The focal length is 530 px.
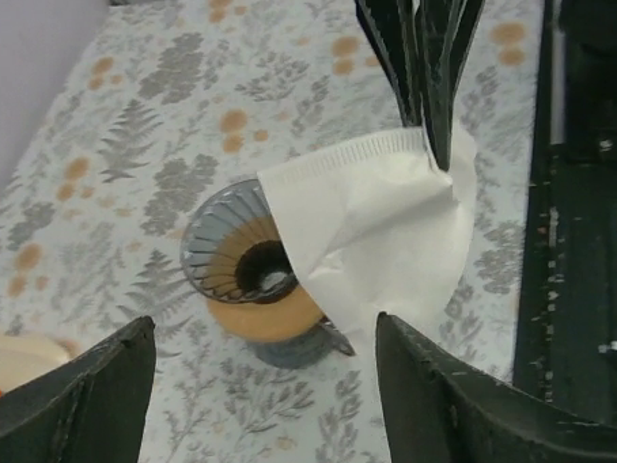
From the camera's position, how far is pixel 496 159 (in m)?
0.582

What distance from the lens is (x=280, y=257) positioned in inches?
18.40

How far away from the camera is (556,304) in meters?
0.483

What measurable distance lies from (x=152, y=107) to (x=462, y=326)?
20.97 inches

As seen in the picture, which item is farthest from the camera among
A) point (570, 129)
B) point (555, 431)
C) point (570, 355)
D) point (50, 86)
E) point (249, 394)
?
point (50, 86)

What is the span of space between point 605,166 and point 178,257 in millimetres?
458

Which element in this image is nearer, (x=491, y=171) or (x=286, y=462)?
(x=286, y=462)

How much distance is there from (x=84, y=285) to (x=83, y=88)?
0.377m

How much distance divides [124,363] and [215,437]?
0.416 m

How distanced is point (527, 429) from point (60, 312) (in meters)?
0.637

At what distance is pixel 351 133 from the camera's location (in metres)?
0.651

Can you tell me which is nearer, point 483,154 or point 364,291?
point 364,291

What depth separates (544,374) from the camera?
45.7 cm

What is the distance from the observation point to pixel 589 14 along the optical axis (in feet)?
1.628

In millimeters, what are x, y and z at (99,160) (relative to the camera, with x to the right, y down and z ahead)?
(-296, -100, 741)

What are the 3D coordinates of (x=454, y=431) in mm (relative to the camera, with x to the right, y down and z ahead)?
(24, 33, 88)

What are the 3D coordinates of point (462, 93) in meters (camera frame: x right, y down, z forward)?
(0.178, -0.161, 0.643)

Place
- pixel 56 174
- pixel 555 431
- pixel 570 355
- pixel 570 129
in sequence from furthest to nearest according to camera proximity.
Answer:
1. pixel 56 174
2. pixel 570 129
3. pixel 570 355
4. pixel 555 431

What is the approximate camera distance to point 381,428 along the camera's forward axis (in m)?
0.462

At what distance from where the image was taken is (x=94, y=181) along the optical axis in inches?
28.38

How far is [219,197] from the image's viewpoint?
435 mm

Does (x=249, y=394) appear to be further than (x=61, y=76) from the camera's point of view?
No

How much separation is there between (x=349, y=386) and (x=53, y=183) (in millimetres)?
520
